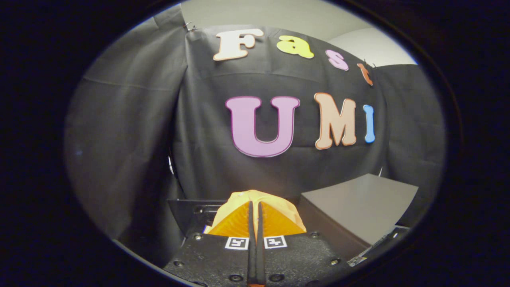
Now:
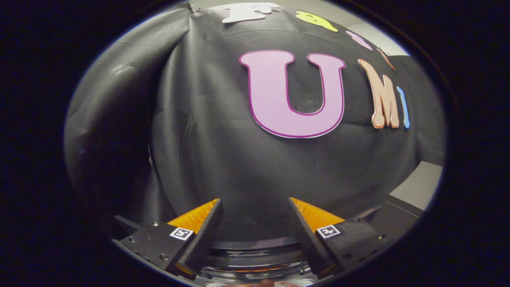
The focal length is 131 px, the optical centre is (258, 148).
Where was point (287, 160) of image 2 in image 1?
[253, 170]
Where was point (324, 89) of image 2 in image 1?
[281, 124]
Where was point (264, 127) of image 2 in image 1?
[240, 150]
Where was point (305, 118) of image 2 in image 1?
[265, 145]
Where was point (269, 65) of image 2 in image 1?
[244, 109]
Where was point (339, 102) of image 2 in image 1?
[289, 134]
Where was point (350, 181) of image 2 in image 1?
[302, 186]
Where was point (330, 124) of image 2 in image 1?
[282, 148]
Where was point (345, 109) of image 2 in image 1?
[294, 138]
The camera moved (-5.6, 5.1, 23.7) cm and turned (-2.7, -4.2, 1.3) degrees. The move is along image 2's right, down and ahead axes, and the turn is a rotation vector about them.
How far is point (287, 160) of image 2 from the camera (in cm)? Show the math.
In image 1: (253, 170)
Lens distortion: small
With the camera's turn undone = (253, 170) rotated by (2.7, 4.2, -1.3) degrees = (263, 164)
Shift in x = 263 - 287 = -24 px
Pixels from centre = 263 - 258 = 5 px
Depth = (focal length * move right - pixels from centre * move ahead) / shift = (131 * (-5.6) - 5 * 23.7) / (-24) = (-733.6 - 118.5) / (-24) = -852.1 / (-24) = 35.5 cm
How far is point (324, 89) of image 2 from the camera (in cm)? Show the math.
In image 1: (281, 124)
Lens distortion: too large to triangulate
Depth by eye ~ 31.9 cm
